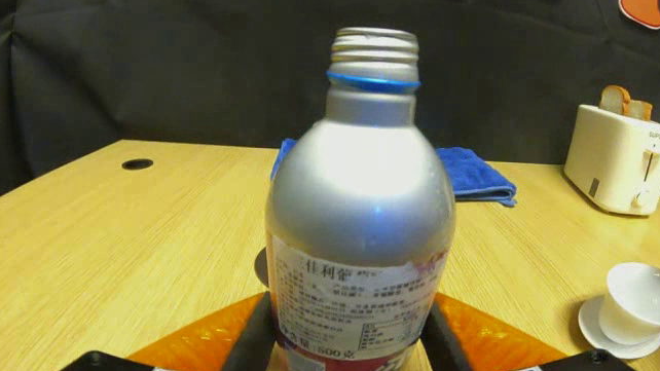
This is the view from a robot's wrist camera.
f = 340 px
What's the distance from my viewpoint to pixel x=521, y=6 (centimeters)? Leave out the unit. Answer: 42
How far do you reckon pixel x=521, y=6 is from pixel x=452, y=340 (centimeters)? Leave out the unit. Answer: 60
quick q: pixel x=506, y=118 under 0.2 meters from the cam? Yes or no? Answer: No
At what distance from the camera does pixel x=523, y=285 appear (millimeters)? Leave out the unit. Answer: 255
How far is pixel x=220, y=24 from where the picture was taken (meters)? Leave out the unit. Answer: 0.46
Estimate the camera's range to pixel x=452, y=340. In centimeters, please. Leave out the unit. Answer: 10
